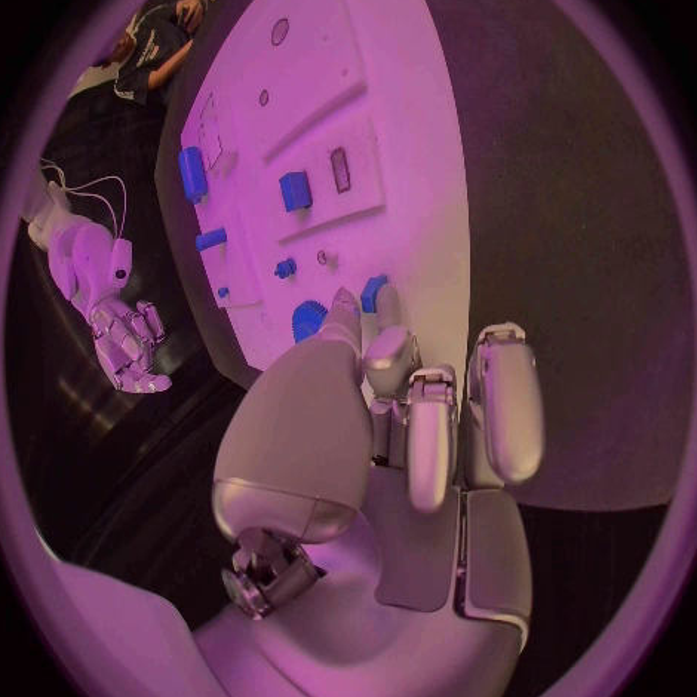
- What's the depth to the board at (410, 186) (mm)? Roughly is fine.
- 106mm
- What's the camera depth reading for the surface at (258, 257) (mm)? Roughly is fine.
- 209mm
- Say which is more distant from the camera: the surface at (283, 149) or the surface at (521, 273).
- The surface at (283, 149)
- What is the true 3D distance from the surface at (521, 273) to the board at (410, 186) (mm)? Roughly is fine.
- 83mm
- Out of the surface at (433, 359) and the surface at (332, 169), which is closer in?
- The surface at (332, 169)
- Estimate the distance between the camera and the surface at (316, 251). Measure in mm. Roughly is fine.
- 164mm
